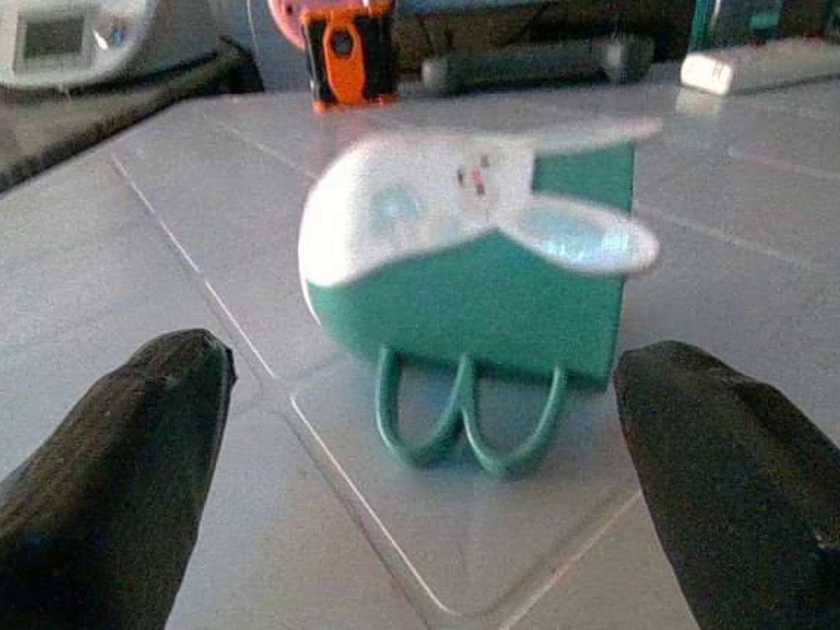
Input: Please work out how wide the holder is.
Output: 3.7 in
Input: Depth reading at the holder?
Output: 6.6 in
